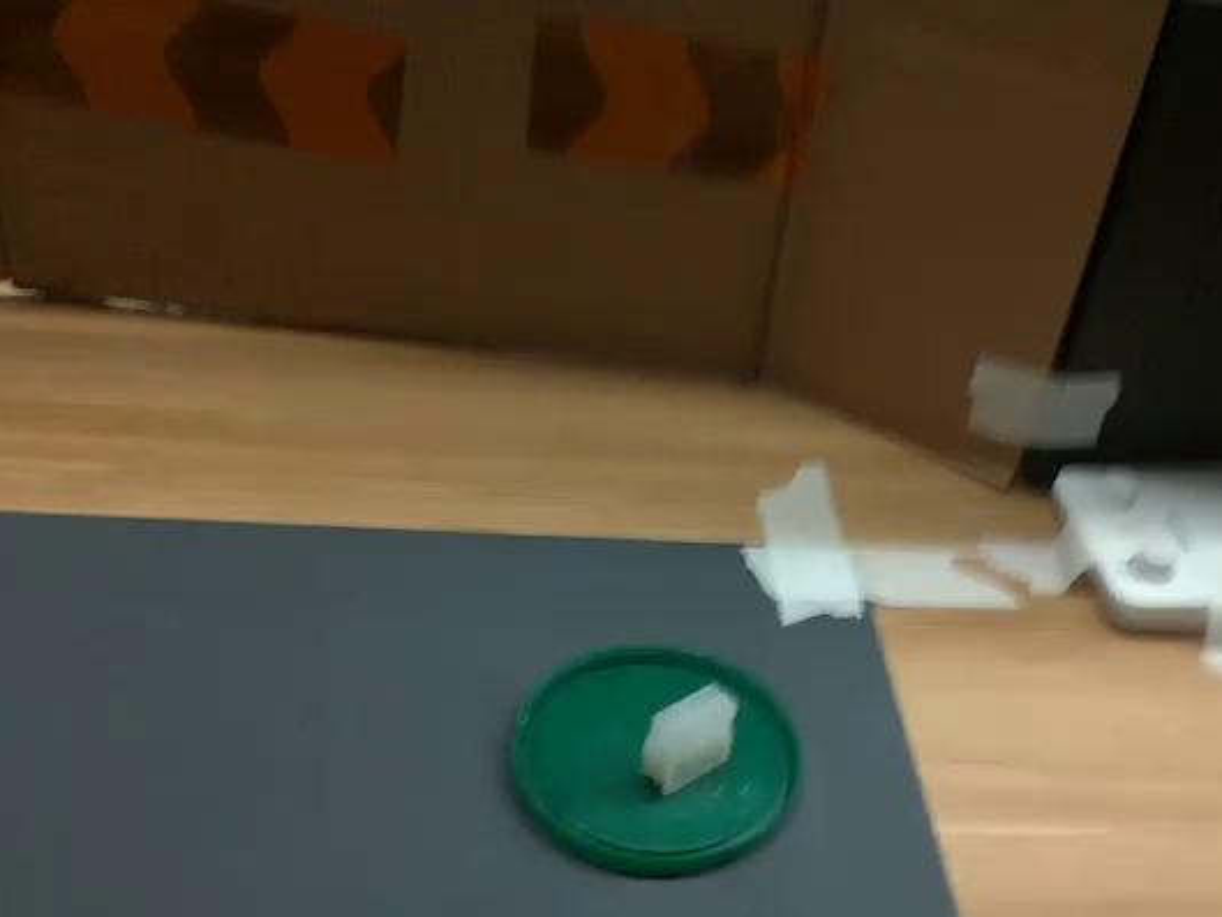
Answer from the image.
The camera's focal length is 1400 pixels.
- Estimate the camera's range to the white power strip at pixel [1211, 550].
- It's 52.4 centimeters away.
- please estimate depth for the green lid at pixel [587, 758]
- About 41.2 centimeters.
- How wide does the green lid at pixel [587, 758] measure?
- 8.6 centimeters or so.
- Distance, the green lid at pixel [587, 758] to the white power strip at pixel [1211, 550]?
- Around 25.4 centimeters, point to point.
